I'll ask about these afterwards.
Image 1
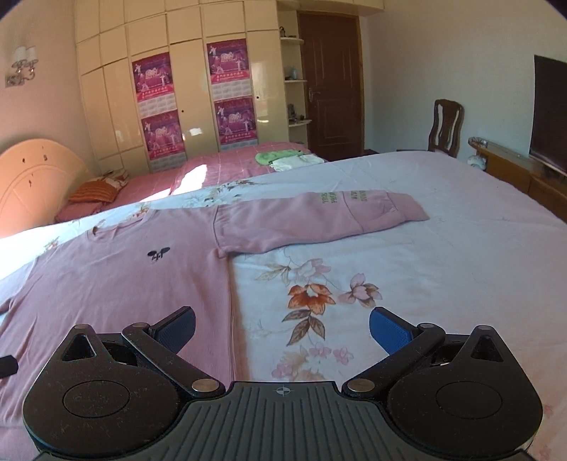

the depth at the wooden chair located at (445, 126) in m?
1.95 meters

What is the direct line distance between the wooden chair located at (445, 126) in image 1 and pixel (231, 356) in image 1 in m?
2.61 meters

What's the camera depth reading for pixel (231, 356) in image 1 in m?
0.23 meters

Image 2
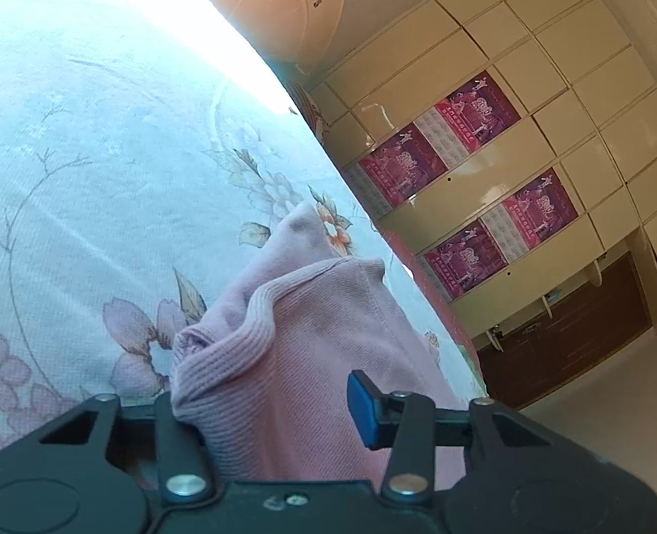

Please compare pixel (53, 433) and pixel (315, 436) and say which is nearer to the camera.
pixel (53, 433)

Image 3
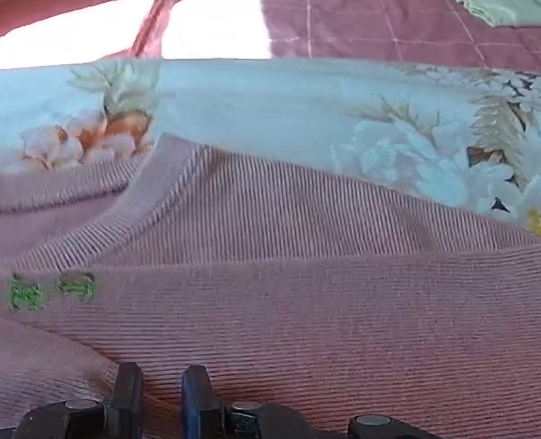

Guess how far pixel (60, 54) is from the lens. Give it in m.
1.04 meters

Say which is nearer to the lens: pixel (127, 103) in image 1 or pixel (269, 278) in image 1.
pixel (269, 278) in image 1

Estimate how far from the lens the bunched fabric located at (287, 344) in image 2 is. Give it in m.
0.17 meters

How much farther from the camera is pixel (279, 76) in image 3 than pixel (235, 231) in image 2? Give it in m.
0.10 meters

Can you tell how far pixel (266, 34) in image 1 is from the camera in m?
1.98 meters

